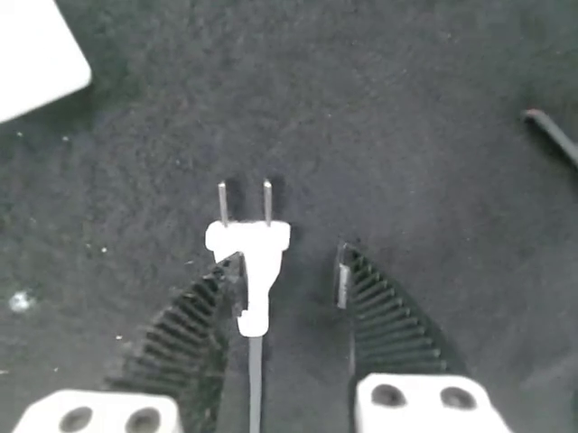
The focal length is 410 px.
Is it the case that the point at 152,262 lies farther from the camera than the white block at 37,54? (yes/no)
Yes.
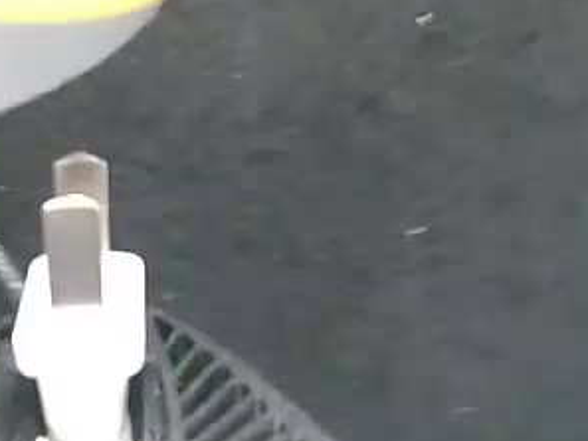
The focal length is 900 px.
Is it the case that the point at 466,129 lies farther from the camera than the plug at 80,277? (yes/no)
Yes.
